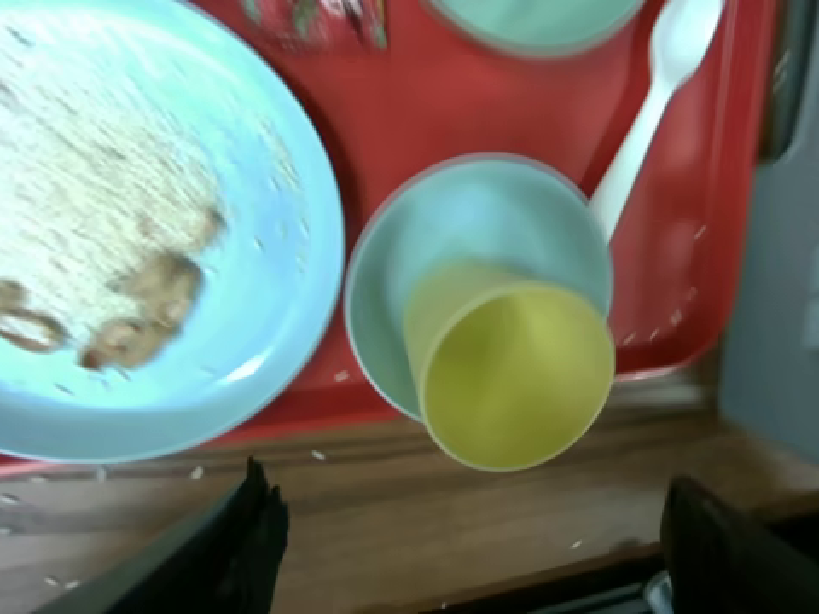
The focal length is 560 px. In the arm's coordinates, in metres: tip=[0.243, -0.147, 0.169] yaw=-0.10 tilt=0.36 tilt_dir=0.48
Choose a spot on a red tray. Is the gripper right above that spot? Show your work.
Red tray: at (422, 103)
Where the gripper would land: (363, 298)
Gap right in the picture ~ 0.033 m
Gap up in the picture ~ 0.083 m
Picture right, in the arm's axes = (cos(yaw), sin(yaw)) = (cos(-0.10), sin(-0.10)) = (0.995, -0.100)
Picture up, in the arm's axes = (-sin(yaw), cos(yaw)) = (0.100, 0.995)
Move = gap right * picture right + gap up * picture up = 0.033 * (0.995, -0.100) + 0.083 * (0.100, 0.995) = (0.041, 0.079) m
Target = tip + move = (0.243, -0.147) + (0.041, 0.079) = (0.284, -0.068) m
Length of the move = sqrt(0.041**2 + 0.079**2) = 0.089 m
Lined up (within 0.02 m)? 0.089 >= 0.02, so no
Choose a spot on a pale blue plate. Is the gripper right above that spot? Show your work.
Pale blue plate: at (19, 403)
Where the gripper would land: (363, 298)
Gap right in the picture ~ -0.140 m
Gap up in the picture ~ -0.039 m
Picture right, in the arm's axes = (cos(yaw), sin(yaw)) = (cos(-0.10), sin(-0.10)) = (0.995, -0.100)
Picture up, in the arm's axes = (-sin(yaw), cos(yaw)) = (0.100, 0.995)
Move = gap right * picture right + gap up * picture up = -0.140 * (0.995, -0.100) + (-0.039) * (0.100, 0.995) = (-0.143, -0.025) m
Target = tip + move = (0.243, -0.147) + (-0.143, -0.025) = (0.100, -0.172) m
Length of the move = sqrt((-0.143)**2 + (-0.025)**2) = 0.145 m
Lined up (within 0.02 m)? 0.145 >= 0.02, so no
